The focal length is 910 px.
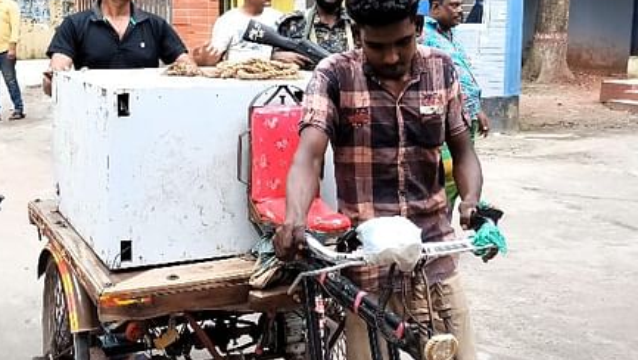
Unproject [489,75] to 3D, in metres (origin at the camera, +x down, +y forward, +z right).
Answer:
(-1.33, 11.55, 2.18)

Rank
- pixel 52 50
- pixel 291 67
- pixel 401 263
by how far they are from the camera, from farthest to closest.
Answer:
pixel 52 50, pixel 291 67, pixel 401 263

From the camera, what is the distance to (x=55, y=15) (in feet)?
73.1

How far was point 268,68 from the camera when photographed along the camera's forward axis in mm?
2963

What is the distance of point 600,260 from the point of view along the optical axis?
5.91 m

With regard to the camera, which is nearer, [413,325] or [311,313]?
[413,325]

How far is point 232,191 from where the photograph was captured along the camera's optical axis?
285cm

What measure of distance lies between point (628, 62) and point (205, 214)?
17.3 metres

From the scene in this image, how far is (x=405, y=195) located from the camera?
102 inches

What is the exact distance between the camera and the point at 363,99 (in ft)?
8.21

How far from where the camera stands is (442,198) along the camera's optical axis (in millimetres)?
2672

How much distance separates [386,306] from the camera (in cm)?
244

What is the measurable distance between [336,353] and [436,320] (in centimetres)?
52

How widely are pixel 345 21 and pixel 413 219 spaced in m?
1.96

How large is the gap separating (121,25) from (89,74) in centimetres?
107

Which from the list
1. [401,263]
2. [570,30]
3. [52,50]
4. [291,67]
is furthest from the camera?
[570,30]

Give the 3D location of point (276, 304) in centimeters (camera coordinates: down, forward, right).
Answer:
(37, 276, -13)

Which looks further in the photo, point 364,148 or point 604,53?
point 604,53

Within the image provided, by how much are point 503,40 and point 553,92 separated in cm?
484

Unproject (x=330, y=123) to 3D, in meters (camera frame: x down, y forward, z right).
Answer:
(-0.16, 2.49, 0.03)

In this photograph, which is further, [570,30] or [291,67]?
[570,30]

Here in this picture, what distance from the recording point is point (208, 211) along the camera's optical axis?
2837 mm

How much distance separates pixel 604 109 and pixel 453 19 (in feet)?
31.5
